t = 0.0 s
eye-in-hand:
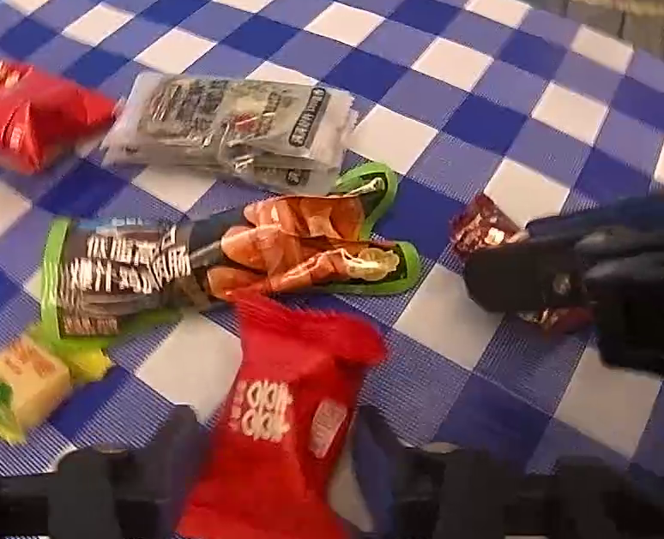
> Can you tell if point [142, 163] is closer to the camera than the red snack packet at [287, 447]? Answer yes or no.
no
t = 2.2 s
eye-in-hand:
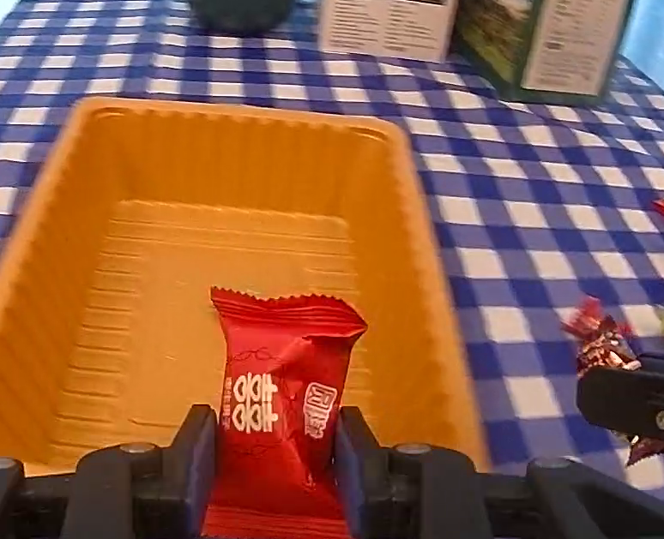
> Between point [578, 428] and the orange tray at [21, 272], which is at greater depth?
point [578, 428]
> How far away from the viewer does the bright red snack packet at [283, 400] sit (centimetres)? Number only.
14.1
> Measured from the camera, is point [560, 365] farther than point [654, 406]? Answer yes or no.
yes
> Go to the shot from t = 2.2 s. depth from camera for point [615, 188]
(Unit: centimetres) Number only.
52.4
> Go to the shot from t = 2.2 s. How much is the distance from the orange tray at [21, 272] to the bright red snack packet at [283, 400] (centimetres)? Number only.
19.1
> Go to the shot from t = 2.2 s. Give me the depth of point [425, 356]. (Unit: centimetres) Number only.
29.0
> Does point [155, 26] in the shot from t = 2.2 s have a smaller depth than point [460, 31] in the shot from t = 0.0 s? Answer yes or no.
no
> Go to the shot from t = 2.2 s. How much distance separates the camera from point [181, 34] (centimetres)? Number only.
62.4
